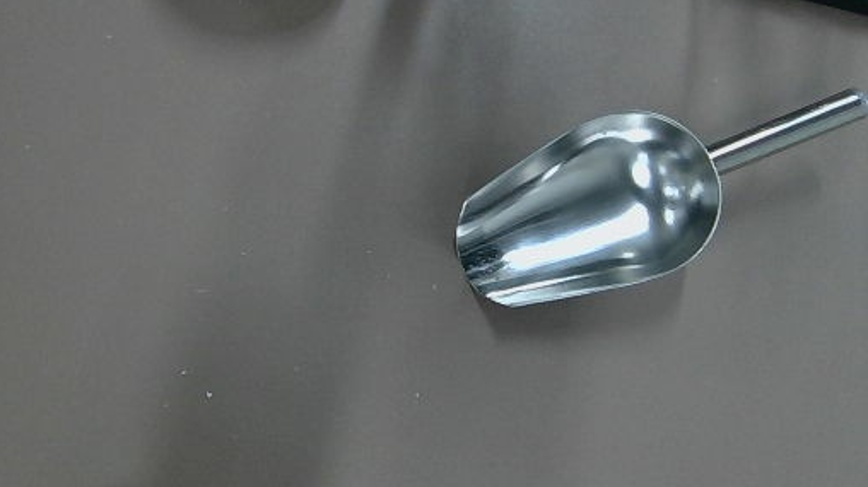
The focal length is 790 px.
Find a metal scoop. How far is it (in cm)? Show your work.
Pixel: (612, 207)
Opposite edges: (646, 113), (684, 264)
Apparent size = sqrt((684 - 646)^2 + (264 - 113)^2) = 156 px
Physical size ≈ 8.9 cm
Distance from the camera = focal length * physical size / apparent size = 790 * 8.9 / 156 = 45.1 cm
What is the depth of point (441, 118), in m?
0.496
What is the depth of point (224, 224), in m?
0.477
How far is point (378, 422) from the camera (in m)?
0.444
